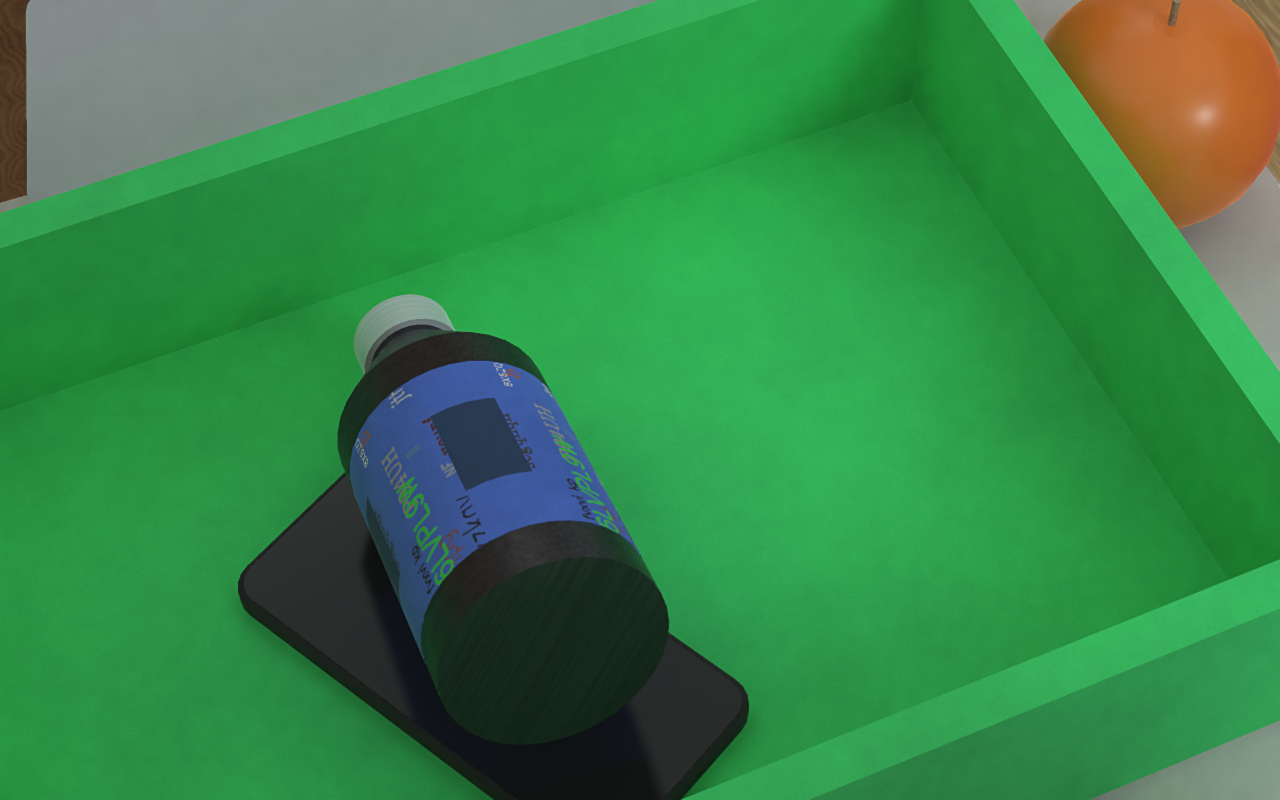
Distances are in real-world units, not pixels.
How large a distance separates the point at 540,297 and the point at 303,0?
0.157m

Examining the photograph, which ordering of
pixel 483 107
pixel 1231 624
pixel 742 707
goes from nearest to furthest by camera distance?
pixel 1231 624 → pixel 742 707 → pixel 483 107

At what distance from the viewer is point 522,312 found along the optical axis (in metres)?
0.788

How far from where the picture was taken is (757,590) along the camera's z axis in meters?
0.729

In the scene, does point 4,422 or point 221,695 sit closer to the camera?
point 221,695

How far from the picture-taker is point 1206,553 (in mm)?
735

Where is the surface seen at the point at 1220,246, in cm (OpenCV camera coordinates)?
(18.7, -4.9, 80.6)

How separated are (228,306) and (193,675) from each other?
0.403 feet

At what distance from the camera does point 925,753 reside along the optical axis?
620mm

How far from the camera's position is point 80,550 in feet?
2.425

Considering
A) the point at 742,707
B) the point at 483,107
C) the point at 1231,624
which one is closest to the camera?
the point at 1231,624

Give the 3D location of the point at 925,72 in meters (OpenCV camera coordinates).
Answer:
(0.093, -0.107, 0.817)

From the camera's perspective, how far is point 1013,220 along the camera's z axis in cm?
79.0

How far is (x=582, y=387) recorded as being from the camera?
2.530ft

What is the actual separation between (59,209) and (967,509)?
10.99 inches

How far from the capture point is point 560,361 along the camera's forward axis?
77.7cm

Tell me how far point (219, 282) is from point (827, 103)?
207 mm

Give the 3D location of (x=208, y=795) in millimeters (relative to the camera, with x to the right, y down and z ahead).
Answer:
(-119, 109, 693)

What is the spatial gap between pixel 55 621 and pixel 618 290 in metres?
0.201

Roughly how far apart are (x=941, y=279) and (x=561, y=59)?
0.464 ft

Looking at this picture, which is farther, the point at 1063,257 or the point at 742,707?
the point at 1063,257

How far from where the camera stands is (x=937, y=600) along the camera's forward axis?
727 millimetres
